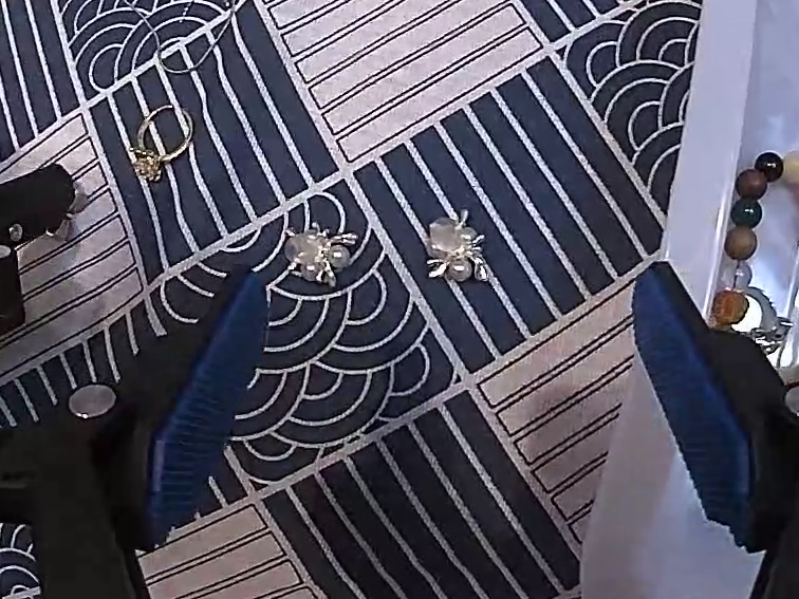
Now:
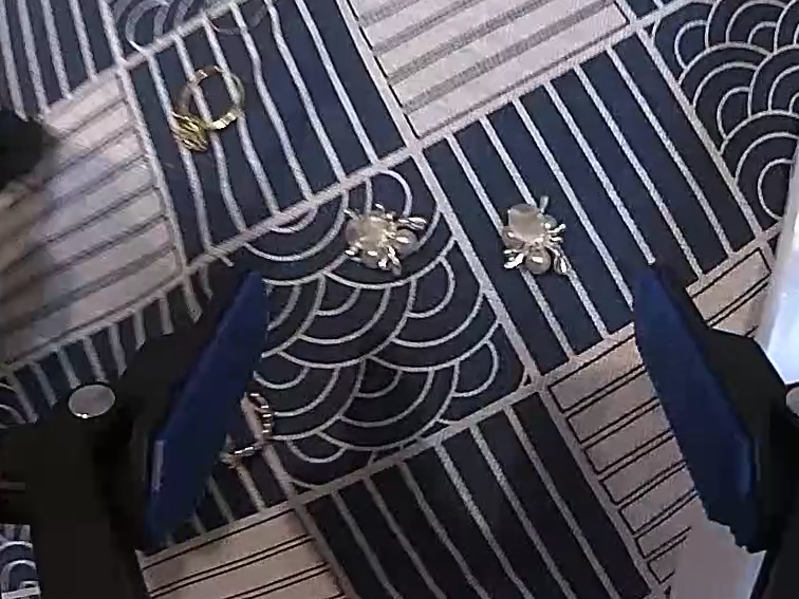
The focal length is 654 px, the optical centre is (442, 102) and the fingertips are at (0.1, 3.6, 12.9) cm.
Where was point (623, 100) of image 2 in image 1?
[537, 119]
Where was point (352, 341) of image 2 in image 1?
[297, 348]
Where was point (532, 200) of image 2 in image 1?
[453, 214]
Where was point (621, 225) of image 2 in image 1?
[539, 234]
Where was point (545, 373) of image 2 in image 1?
[474, 372]
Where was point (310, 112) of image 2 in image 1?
[252, 142]
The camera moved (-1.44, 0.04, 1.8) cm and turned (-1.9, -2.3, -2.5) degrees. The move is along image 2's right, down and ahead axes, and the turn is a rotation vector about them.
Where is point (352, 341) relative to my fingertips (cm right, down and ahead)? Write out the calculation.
In image 1: (297, 348)
Lens distortion: too large to triangulate
Depth by eye ~ 16.7 cm
Right of the camera ~ -2.4 cm
Down from the camera ~ 6.5 cm
From the fingertips = (right, down, depth) - fingertips = (-2.4, 6.5, 16.7) - (0.1, 3.6, 12.9) = (-2.5, 2.9, 3.8) cm
Between the fingers? no
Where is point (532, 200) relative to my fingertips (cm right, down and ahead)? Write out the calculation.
In image 1: (453, 214)
Lens distortion: small
Corrected for the turn = (453, 214) rotated by (1.9, 2.3, 2.5) degrees = (475, 193)
Parallax in x = 475 - 532 = -57 px
Pixels from centre = 475 - 442 = 33 px
Depth = (focal length * move right - pixels from centre * move ahead) / parallax = (654 * (-1.44) - 33 * 1.8) / (-57) = (-941.76 - 59.4) / (-57) = -1001.16 / (-57) = 17.6 cm
Right of the camera = (x - centre x) * depth / focal length = (532 - 442) * 17.6 / 654 = 2.4 cm
Down from the camera = (y - centre y) * depth / focal length = (200 - 102) * 17.6 / 654 = 2.6 cm
From the fingertips = (right, down, depth) - fingertips = (2.4, 2.6, 17.6) - (0.1, 3.6, 12.9) = (2.3, -1.0, 4.7) cm
Between the fingers? no
